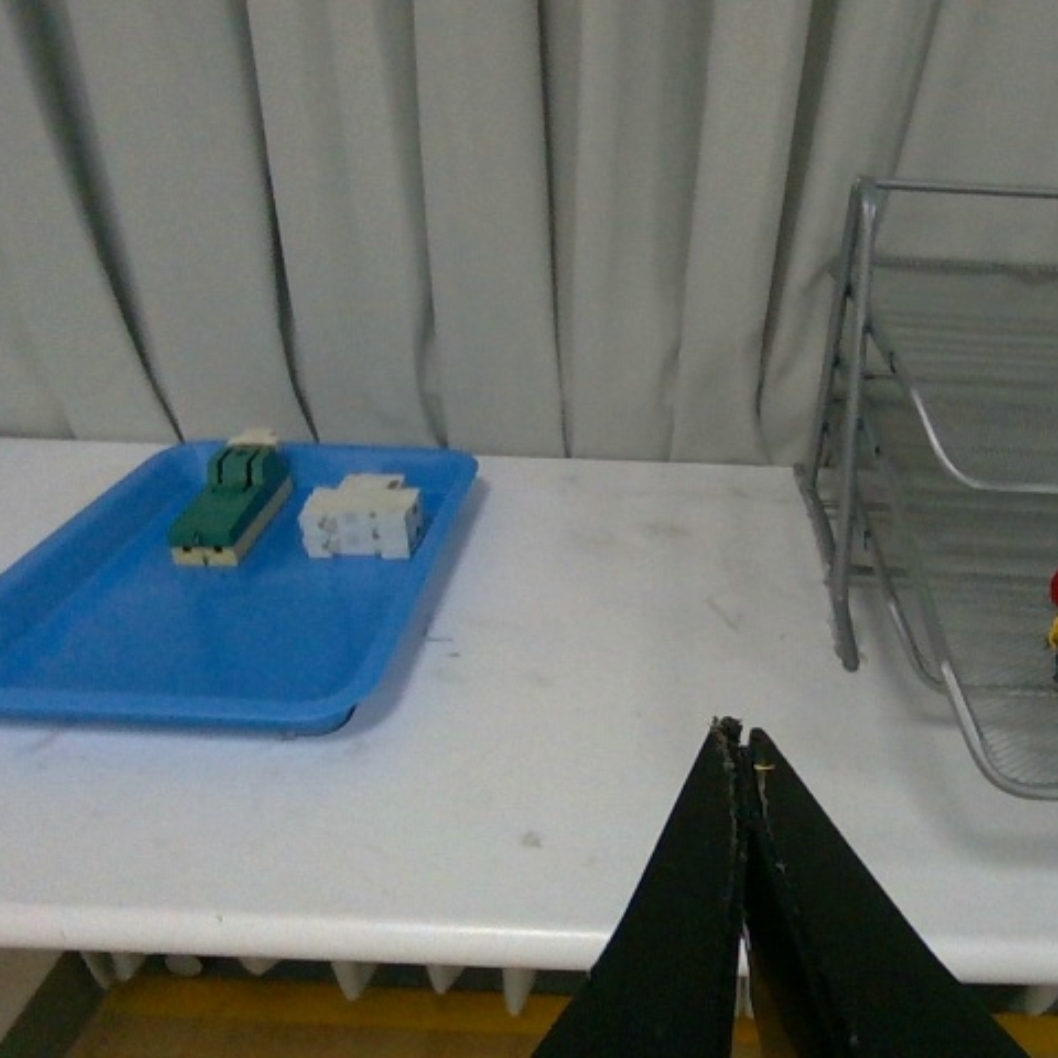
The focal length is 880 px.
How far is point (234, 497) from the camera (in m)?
0.63
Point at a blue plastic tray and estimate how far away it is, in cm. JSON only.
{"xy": [95, 629], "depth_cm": 54.6}
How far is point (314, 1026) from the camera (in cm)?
95.4
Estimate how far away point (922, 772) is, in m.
0.46
